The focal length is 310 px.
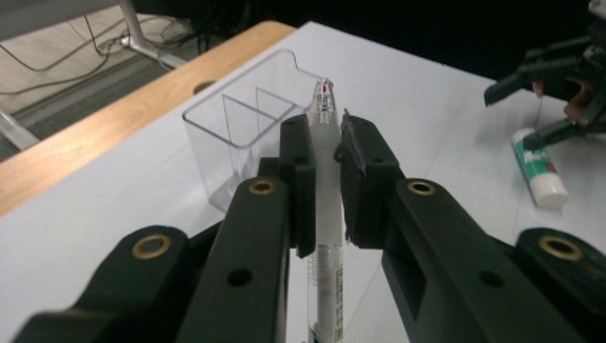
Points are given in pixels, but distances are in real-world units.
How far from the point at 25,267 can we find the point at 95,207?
0.066 metres

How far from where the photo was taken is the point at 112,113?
1.329ft

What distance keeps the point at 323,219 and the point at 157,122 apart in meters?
0.334

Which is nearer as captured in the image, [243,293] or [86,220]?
[243,293]

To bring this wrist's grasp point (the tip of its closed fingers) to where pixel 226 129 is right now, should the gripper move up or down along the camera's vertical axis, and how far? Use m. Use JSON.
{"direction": "up", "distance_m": 0.030}

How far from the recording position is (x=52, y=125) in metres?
1.277

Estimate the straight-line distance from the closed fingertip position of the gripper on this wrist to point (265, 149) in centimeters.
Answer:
12.1

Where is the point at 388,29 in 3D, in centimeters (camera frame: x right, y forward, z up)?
(33.7, 122.4, 56.5)

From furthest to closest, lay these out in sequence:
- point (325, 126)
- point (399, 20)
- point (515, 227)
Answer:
point (399, 20), point (515, 227), point (325, 126)

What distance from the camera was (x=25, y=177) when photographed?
0.330m

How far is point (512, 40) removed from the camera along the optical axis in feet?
3.363

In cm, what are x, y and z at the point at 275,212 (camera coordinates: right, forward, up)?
(-0.6, 7.1, -0.9)

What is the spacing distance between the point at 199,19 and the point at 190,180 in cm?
175.2

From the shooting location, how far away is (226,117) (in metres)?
0.249

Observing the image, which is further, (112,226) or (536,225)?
(536,225)

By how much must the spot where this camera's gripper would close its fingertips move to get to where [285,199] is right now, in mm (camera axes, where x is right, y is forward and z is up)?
(-9, -32, -11)

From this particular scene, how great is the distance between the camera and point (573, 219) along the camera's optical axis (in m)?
0.301

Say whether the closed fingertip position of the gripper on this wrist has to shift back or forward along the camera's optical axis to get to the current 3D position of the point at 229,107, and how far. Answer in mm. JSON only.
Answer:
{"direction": "forward", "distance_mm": 138}

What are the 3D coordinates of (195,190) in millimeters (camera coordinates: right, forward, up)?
(-106, 304, -19)

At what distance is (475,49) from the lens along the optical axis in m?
1.096

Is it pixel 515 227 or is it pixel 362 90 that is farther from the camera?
pixel 362 90

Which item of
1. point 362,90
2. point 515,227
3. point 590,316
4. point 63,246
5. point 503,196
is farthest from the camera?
point 362,90

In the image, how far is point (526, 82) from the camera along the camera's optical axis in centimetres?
34.1

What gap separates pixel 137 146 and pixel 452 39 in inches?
45.32

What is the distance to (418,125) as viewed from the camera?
15.30 inches

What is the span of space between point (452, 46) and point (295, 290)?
118.0 cm

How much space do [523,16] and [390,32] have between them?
1.426 feet
